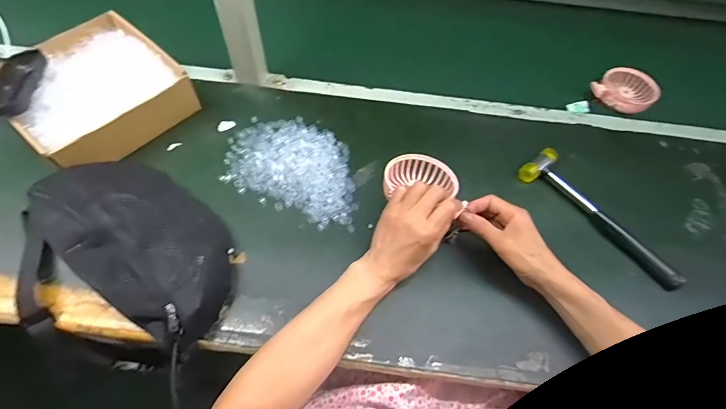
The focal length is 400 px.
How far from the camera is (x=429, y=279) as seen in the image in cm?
50.2

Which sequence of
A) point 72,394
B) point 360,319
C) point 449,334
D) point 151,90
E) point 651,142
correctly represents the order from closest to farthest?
point 360,319 → point 449,334 → point 151,90 → point 651,142 → point 72,394

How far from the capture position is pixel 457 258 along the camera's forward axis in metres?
0.510

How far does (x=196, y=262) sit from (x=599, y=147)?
62.5cm

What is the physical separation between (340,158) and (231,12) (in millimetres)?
245

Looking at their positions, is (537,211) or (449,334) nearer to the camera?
(449,334)

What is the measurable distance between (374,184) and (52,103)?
17.04 inches

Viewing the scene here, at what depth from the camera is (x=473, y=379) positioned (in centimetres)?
44.2

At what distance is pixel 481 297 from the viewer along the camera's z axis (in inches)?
19.42

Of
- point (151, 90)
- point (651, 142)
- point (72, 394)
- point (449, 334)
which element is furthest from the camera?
point (72, 394)

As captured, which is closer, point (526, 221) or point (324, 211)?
point (526, 221)

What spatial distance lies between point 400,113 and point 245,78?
25.1 cm

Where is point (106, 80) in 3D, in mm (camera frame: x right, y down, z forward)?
(-348, -168, 537)

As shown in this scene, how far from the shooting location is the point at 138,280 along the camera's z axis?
42.1cm

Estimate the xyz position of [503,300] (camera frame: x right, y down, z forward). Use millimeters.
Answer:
(175, 119, 491)

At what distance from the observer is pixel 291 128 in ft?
1.927

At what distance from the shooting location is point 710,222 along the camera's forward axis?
1.822ft

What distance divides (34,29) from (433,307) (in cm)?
111.9

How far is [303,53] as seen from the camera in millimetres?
1079

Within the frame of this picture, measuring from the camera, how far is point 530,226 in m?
0.460

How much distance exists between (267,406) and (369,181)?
0.314 metres

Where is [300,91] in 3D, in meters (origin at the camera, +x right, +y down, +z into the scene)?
(-0.102, -0.183, 0.641)

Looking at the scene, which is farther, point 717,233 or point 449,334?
point 717,233
